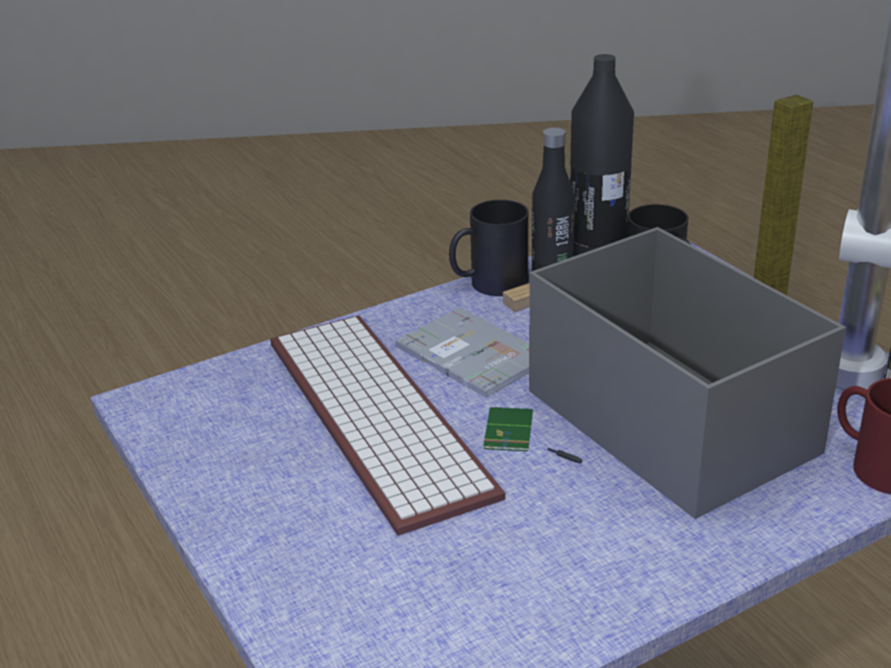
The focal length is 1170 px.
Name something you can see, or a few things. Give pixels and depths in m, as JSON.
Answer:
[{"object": "book", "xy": [469, 351], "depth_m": 1.540}, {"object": "keyboard", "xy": [385, 425], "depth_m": 1.395}]

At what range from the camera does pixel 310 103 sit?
4.515 meters

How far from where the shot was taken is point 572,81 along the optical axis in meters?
4.525

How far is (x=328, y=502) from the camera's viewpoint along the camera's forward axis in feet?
4.279

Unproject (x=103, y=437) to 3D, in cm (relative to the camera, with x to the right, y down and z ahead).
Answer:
(-84.8, 25.7, 290.6)

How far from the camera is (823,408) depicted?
1306mm

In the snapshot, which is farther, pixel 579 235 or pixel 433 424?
pixel 579 235

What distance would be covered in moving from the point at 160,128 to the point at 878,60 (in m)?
2.791

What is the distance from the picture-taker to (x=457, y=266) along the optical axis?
1671 millimetres

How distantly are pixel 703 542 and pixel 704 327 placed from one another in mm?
323

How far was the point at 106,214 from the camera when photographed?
4.010 meters

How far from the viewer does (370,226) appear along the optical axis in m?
3.862

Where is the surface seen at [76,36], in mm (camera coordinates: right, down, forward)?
(-1365, -1098, 4335)

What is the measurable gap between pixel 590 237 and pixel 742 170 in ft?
8.559

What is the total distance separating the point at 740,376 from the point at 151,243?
2919mm

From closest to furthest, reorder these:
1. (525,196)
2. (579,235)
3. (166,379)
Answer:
(166,379)
(579,235)
(525,196)

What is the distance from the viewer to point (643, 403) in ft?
4.177

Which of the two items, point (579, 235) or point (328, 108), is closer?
point (579, 235)
